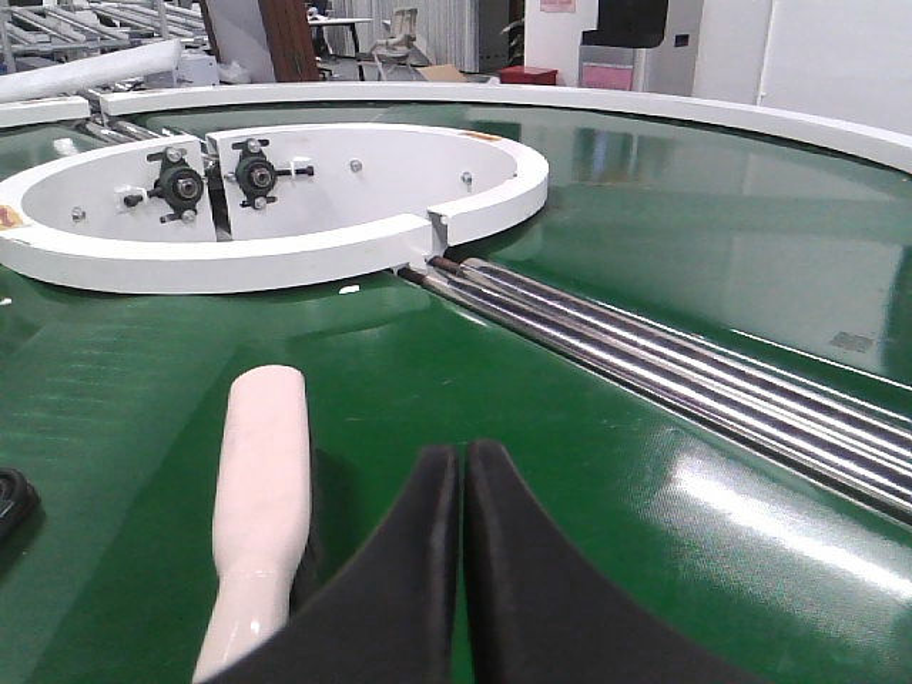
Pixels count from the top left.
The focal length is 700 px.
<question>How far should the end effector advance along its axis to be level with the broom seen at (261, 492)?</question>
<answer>0.136 m.</answer>
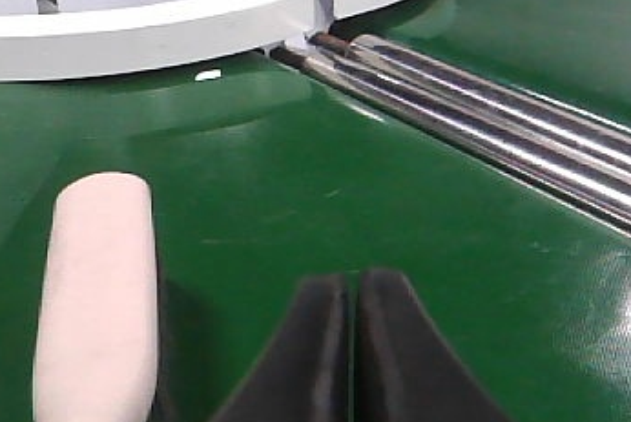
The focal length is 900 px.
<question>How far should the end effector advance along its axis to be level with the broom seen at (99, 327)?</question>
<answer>0.140 m.</answer>
